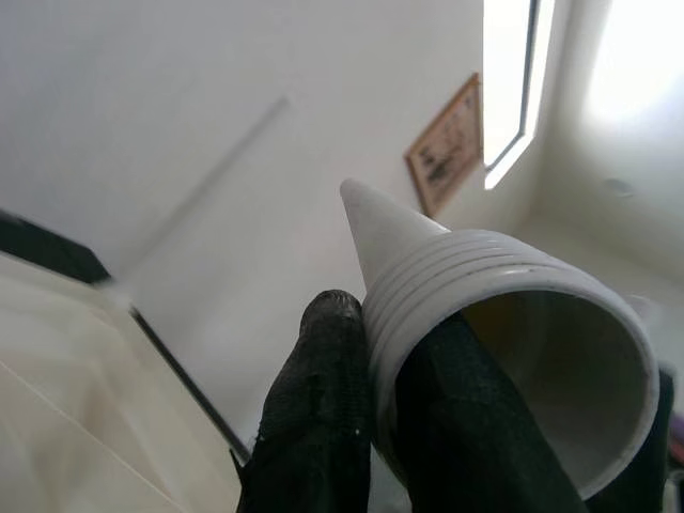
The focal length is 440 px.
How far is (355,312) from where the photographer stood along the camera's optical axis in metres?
0.075

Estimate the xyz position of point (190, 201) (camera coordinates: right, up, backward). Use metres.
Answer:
(-0.290, 0.102, -0.819)

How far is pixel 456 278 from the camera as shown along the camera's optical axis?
0.066 metres

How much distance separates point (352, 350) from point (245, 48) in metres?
0.831

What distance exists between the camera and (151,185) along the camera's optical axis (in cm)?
78.6

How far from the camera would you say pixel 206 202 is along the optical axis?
83.7 cm

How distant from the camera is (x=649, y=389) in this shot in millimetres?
68

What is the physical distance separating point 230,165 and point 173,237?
175mm

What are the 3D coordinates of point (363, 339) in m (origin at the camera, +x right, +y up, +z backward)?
(0.003, -0.013, -0.070)

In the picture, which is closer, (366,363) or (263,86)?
(366,363)

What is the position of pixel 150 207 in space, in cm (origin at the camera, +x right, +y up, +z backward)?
(-35.5, 8.7, -79.3)

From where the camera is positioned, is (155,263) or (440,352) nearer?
(440,352)

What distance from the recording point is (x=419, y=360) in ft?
0.204

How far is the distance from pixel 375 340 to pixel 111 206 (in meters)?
0.826

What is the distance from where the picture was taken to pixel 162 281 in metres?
0.860

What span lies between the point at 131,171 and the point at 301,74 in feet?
1.196

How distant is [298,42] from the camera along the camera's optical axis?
81.3cm

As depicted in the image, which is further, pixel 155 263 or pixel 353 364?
pixel 155 263

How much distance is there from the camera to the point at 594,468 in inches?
2.93

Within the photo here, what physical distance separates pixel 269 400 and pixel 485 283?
1.39 inches
